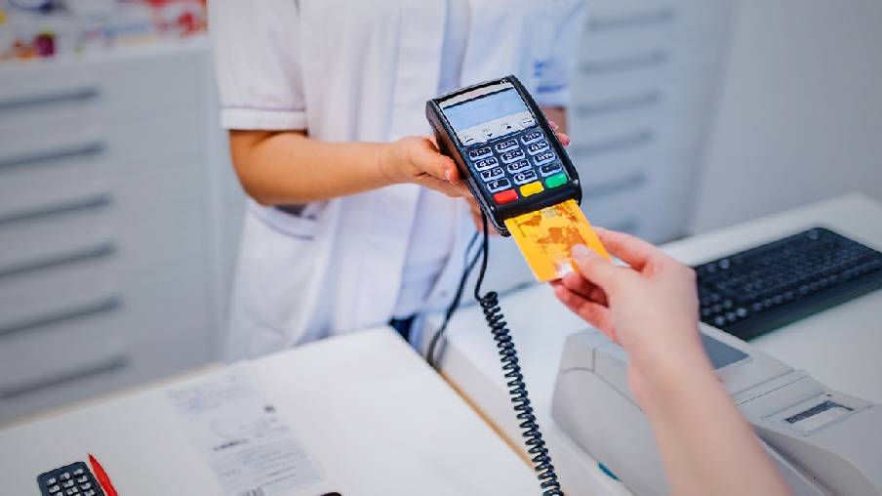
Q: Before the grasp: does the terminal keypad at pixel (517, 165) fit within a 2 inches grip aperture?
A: No.
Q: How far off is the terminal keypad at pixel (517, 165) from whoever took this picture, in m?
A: 0.948 metres.
